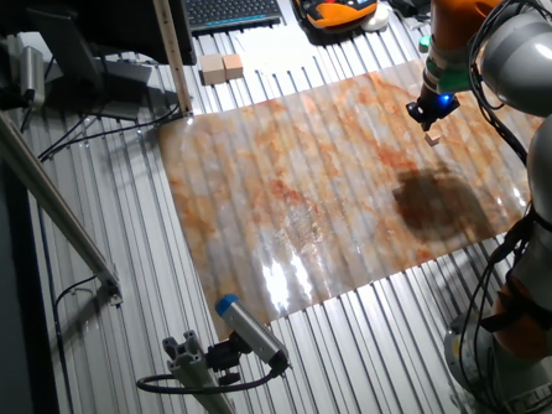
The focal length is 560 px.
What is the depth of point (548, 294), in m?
0.90
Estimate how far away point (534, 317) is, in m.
0.92
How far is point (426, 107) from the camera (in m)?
1.26
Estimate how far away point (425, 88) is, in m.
1.22
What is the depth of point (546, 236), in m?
0.86
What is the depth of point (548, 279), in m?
0.89
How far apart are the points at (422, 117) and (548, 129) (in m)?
0.57
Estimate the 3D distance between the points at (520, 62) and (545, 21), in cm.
9.3
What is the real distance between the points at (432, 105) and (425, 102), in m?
0.02
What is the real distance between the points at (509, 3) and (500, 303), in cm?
53.0
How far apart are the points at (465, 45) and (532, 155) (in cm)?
35.5
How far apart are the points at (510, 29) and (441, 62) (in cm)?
24.4
